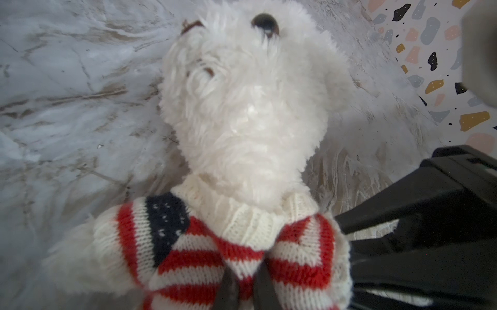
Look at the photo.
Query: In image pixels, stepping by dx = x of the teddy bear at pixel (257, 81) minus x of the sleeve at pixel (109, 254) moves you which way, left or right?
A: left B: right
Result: B
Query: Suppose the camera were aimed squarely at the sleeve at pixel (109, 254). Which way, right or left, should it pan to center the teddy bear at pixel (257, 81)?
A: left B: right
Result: B
